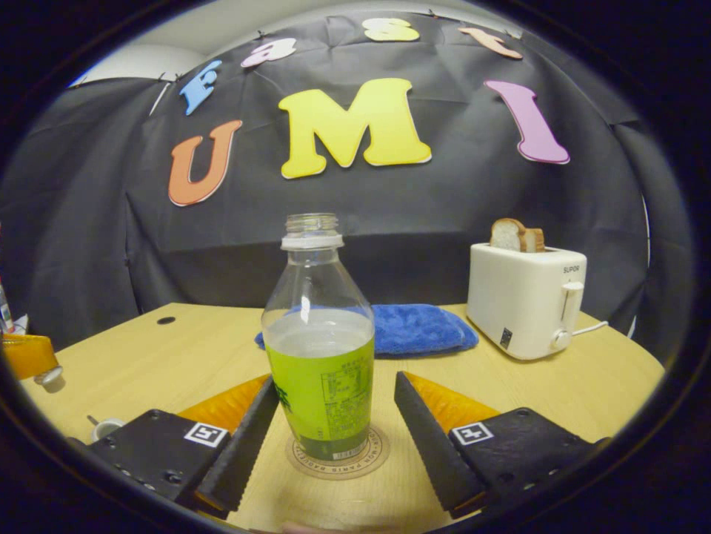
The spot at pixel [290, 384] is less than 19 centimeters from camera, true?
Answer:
yep
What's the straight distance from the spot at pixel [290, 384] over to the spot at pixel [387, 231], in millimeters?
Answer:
around 433 millimeters
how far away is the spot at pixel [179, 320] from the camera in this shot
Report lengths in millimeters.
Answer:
around 477 millimeters
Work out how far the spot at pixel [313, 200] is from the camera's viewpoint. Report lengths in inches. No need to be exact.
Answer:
around 21 inches
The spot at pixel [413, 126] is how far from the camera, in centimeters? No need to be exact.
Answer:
around 45 centimeters
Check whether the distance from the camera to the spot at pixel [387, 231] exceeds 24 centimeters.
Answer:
yep
